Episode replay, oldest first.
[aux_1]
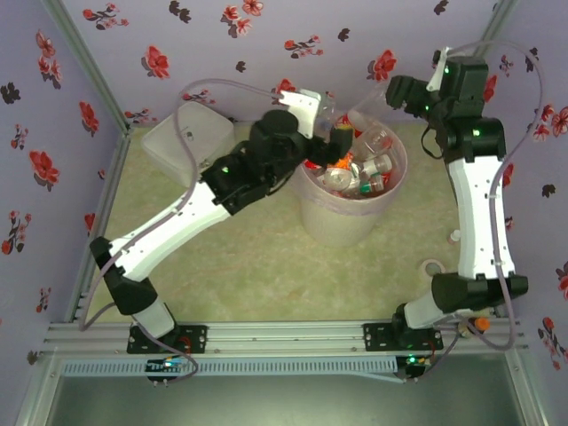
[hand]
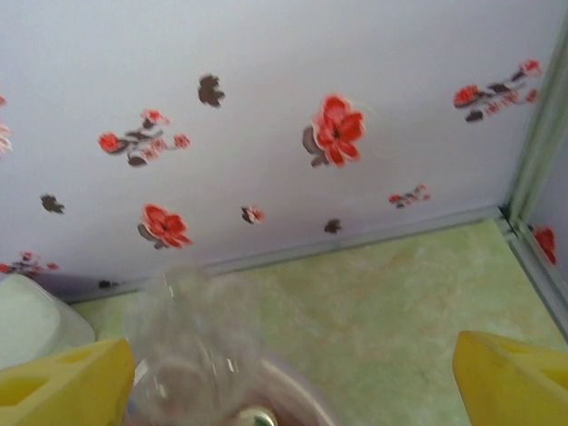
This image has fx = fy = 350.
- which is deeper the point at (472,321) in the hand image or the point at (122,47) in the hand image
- the point at (472,321) in the hand image
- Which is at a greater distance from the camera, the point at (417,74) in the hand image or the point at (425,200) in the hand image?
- the point at (425,200) in the hand image
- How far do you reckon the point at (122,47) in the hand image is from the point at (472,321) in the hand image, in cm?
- approximately 56.9cm
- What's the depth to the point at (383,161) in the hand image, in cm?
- approximately 53.0cm
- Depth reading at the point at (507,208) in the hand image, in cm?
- approximately 60.7cm
